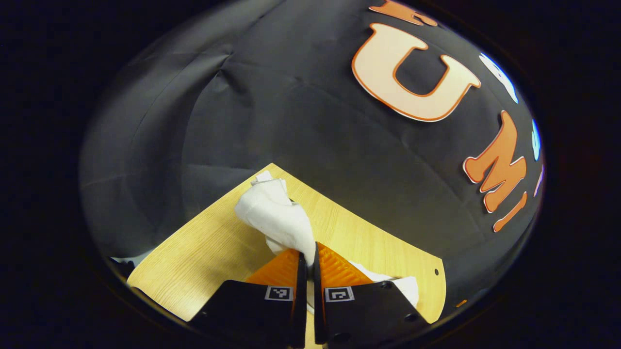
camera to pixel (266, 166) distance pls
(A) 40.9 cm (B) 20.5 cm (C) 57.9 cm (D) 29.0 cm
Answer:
C
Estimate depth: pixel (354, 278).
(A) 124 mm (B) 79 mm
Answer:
B
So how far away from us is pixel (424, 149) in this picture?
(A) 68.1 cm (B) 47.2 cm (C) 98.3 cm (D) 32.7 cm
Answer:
D
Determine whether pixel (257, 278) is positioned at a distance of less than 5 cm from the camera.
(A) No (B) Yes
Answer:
A
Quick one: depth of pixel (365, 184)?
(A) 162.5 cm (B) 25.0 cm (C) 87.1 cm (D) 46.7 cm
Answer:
D
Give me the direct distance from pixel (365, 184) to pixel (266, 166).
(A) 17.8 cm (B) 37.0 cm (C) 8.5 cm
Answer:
B
